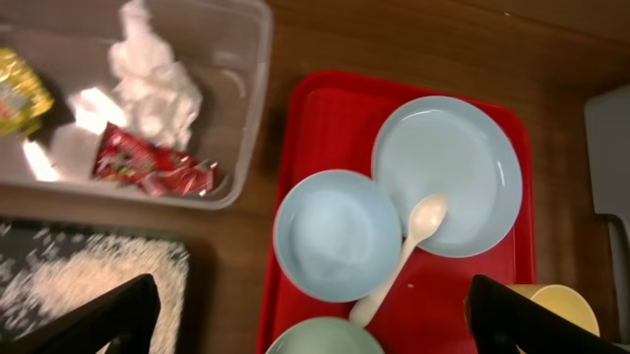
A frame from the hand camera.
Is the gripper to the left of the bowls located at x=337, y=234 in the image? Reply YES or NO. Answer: YES
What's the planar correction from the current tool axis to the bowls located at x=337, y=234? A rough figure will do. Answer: Move 2 cm to the right and 13 cm down.
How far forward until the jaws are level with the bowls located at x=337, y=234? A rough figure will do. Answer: About 20 cm along the axis.
